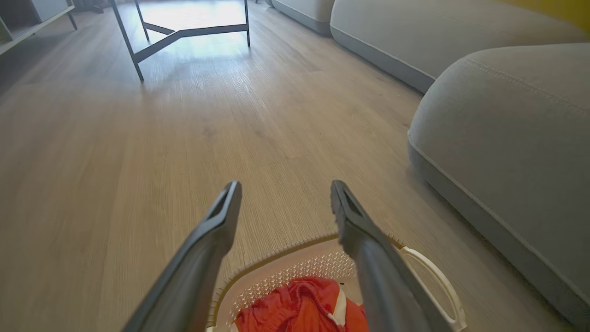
Give me the range from the camera to the spot at pixel 208,173.
[A] 45.7 cm
[B] 132.9 cm
[C] 93.1 cm
[D] 65.3 cm

D

Need the farther of the spot at pixel 427,44 and the spot at pixel 107,21 from the camera.
[A] the spot at pixel 427,44
[B] the spot at pixel 107,21

B

Please report the distance between the lens and the spot at pixel 187,34.
[A] 77.9 cm
[B] 122.6 cm

B

